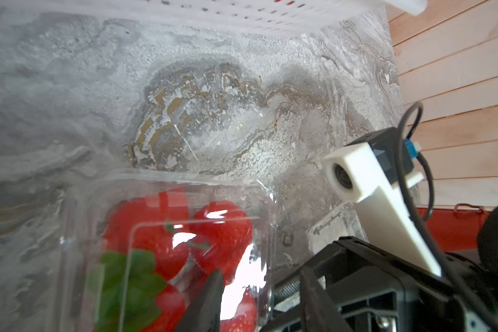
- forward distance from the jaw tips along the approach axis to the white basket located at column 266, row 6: 85 mm
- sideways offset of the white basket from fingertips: right: 4 mm
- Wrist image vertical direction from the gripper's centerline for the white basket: up
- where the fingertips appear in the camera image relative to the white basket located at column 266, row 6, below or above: below
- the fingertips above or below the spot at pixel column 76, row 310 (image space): above
